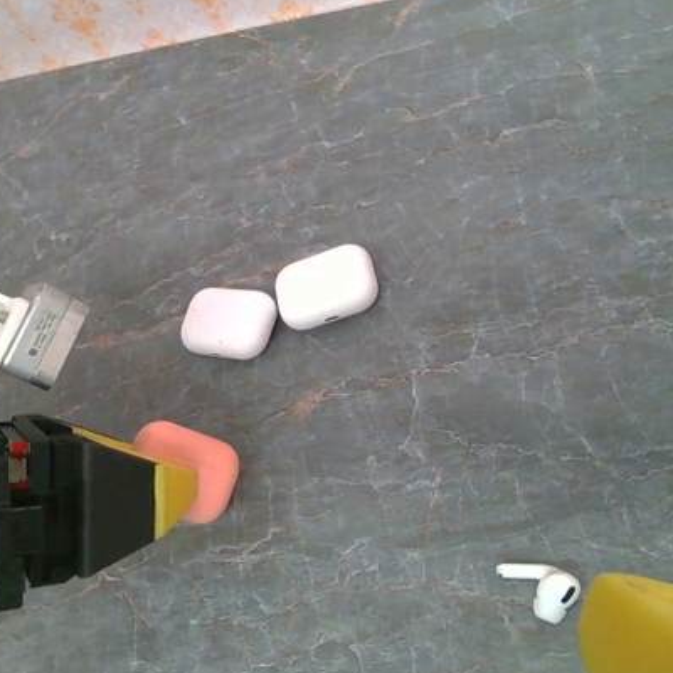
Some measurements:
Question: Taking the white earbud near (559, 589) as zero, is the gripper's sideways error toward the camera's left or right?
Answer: left

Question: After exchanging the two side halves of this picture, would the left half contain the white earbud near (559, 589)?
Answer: yes

